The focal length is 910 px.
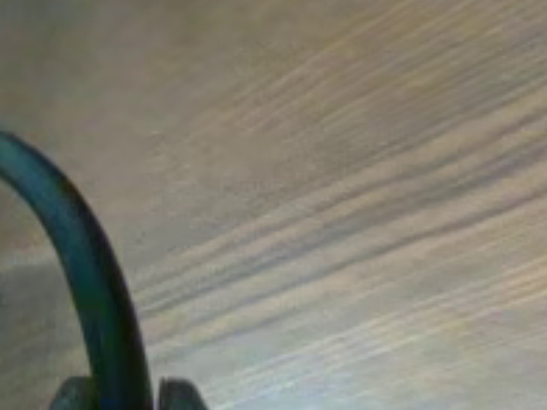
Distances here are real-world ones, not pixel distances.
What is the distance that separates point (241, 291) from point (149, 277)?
0.044 meters

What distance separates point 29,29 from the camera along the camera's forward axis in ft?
1.193

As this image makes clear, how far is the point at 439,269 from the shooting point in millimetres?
302

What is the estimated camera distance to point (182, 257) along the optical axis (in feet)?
1.164

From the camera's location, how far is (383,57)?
0.290m

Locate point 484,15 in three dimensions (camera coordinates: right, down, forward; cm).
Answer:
(6.0, -5.6, 27.1)

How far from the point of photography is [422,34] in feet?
0.923

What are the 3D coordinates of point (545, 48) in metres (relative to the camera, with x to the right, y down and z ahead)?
(0.075, -0.045, 0.265)

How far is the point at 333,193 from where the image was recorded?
1.028 feet

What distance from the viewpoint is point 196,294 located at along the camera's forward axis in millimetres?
357

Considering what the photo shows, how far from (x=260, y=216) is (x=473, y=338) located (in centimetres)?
8.1

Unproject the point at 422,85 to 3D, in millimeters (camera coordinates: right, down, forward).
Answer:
(45, -38, 286)

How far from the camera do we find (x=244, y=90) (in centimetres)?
32.0

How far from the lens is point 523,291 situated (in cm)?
29.0
